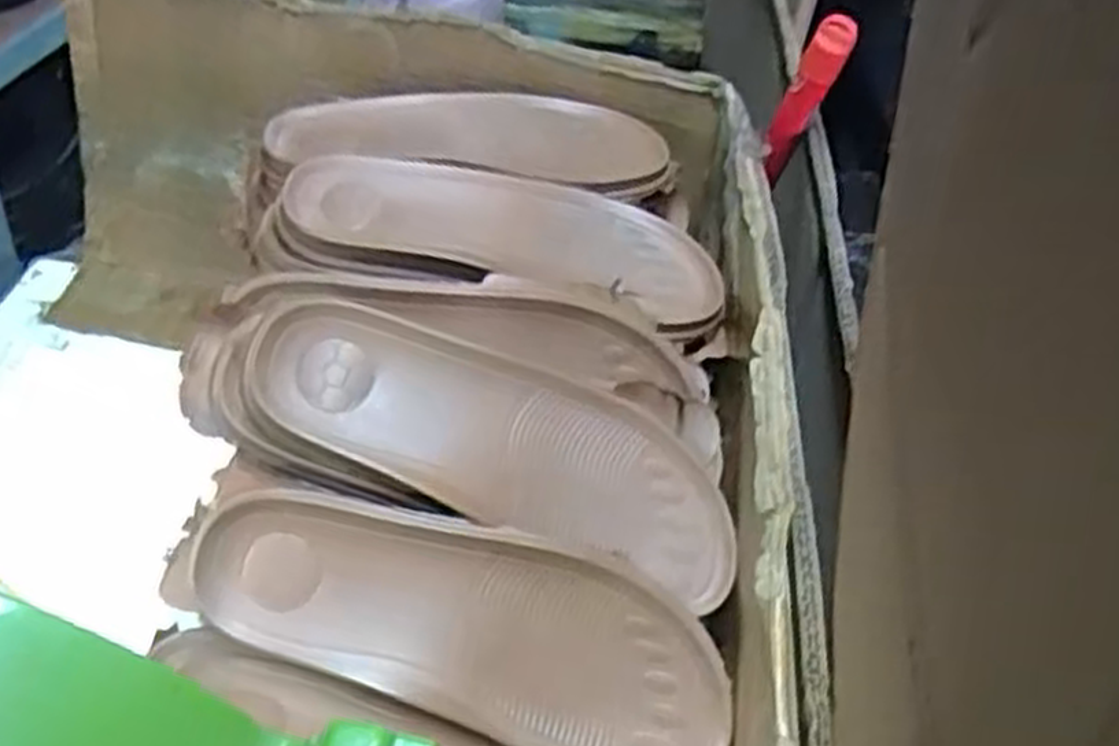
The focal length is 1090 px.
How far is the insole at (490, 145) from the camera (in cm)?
72.4
